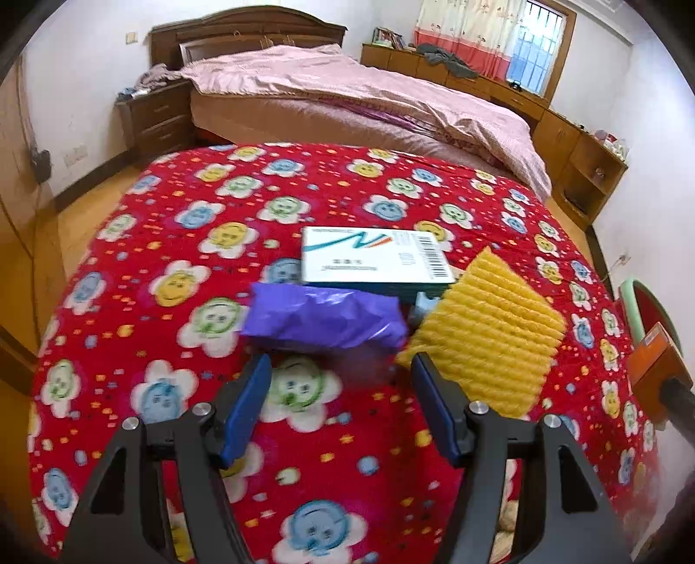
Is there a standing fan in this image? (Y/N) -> N
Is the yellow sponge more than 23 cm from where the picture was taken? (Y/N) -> N
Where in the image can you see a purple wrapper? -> [323, 321]
